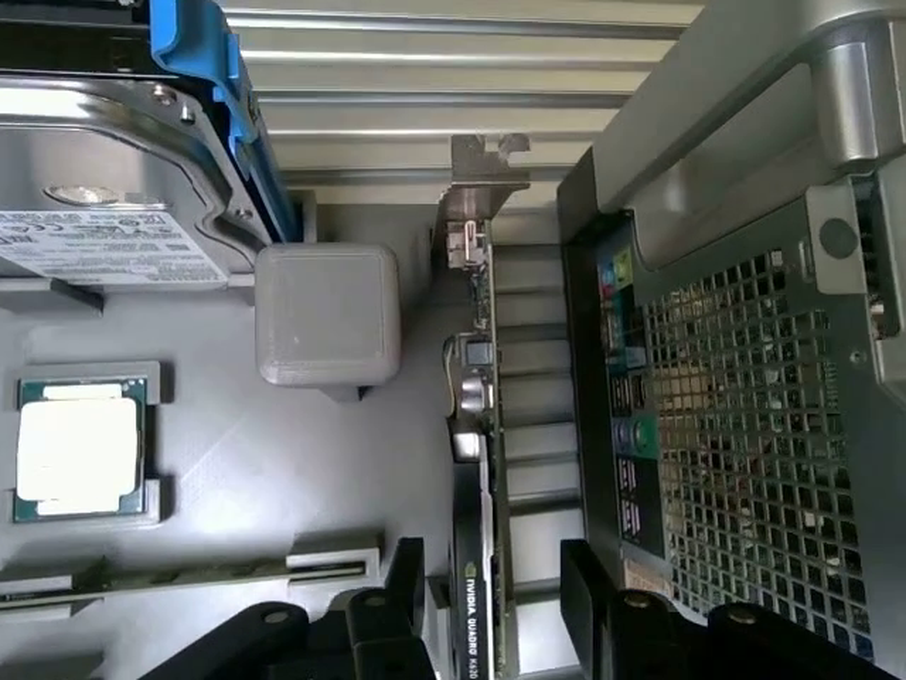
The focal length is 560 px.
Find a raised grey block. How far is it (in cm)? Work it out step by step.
Pixel: (327, 315)
Edges: (255, 318), (399, 318)
Apparent span = 399 − 255 = 144 px
True span ≈ 2.9 cm
Depth = focal length × true span ÷ apparent span = 560 × 2.9 ÷ 144 = 11.3 cm
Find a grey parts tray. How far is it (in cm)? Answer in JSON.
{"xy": [282, 482], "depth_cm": 23.7}
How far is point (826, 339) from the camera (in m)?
0.13
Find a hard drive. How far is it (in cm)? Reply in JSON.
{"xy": [101, 186], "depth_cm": 13.3}
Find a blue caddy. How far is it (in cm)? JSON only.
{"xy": [184, 38], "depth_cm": 9.9}
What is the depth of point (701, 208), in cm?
18.2
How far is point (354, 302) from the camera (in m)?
0.11
